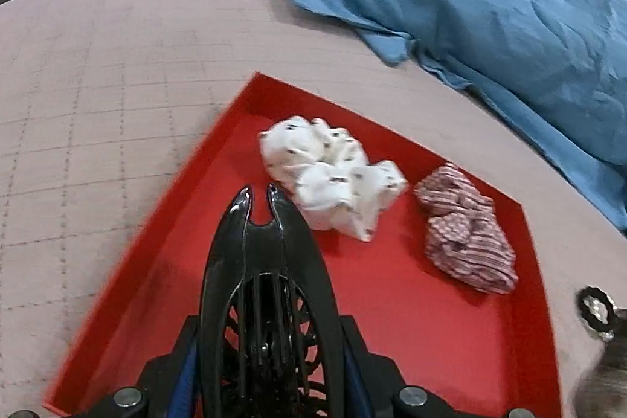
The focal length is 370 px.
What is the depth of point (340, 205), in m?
0.179
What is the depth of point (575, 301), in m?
0.261
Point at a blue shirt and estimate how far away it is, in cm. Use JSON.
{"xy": [546, 24], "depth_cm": 38.3}
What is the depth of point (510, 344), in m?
0.202
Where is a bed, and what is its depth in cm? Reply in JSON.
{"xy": [3, 163], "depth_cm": 18.0}
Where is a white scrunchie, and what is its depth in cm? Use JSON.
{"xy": [335, 178], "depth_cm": 18.8}
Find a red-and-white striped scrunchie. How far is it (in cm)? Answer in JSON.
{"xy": [468, 235], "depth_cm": 21.0}
